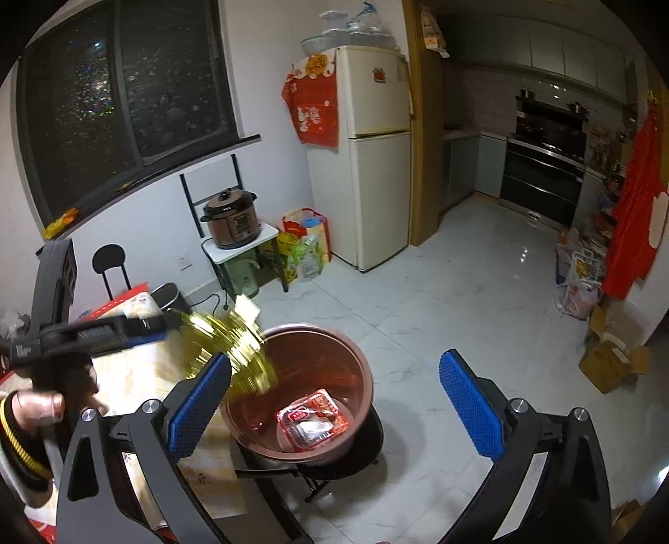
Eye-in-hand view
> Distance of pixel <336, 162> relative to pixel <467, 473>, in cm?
161.4 cm
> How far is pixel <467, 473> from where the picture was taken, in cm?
67.6 cm
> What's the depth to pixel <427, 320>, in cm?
131.8 cm
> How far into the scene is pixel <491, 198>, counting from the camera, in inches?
94.8 in
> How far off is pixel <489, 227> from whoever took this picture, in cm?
201.0 cm
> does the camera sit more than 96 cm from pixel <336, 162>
Yes
